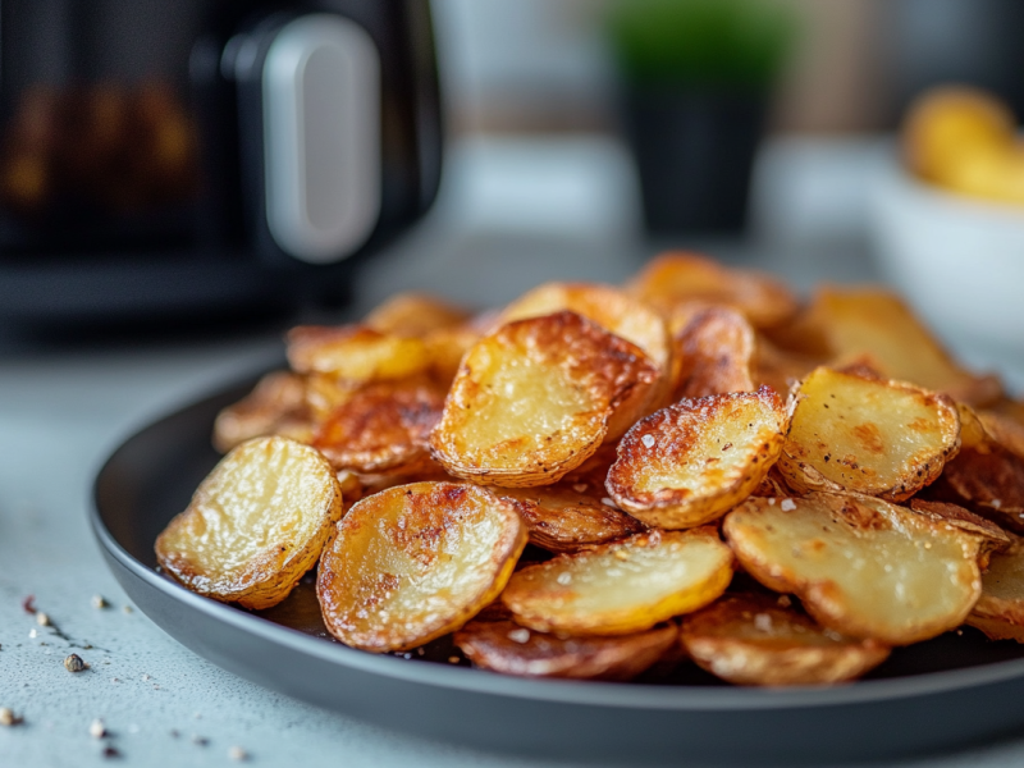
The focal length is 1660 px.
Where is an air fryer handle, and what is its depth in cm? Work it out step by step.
Location: (320, 138)
Endpoints: (320, 13), (320, 261)
Size in the image = 261 - 13 = 248 px
Actual size: about 9.2 cm
Distance from the camera = focal length * actual size / size in the image = 1660 * 9.2 / 248 = 61.6 cm
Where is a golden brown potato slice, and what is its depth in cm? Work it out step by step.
Location: (860, 562)
Endpoints: (722, 526), (976, 595)
Size in the image = sqrt((976 - 722)^2 + (595 - 526)^2) = 263 px
Actual size: about 6.6 cm
Distance from the camera = focal length * actual size / size in the image = 1660 * 6.6 / 263 = 41.7 cm
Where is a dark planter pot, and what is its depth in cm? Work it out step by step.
Location: (694, 156)
Endpoints: (688, 91), (702, 233)
Size in the image = sqrt((702 - 688)^2 + (233 - 91)^2) = 143 px
Actual size: about 7.4 cm
Distance from the camera = focal length * actual size / size in the image = 1660 * 7.4 / 143 = 85.9 cm
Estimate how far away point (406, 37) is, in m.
0.659
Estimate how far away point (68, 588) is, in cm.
48.7
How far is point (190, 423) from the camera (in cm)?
54.7
